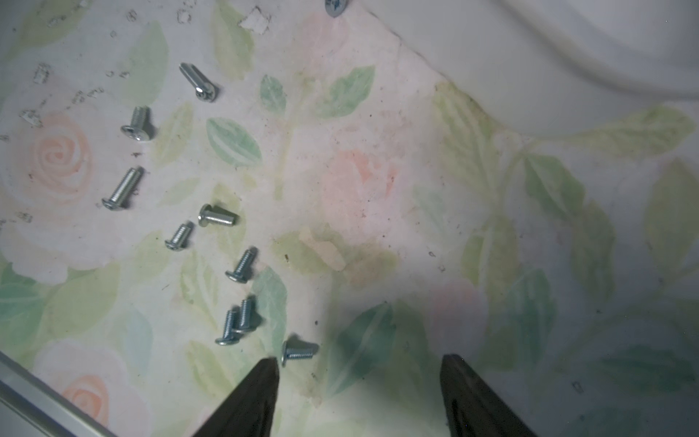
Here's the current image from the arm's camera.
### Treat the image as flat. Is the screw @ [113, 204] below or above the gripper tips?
above

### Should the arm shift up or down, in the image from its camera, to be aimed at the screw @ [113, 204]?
up

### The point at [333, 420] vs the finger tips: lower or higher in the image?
lower

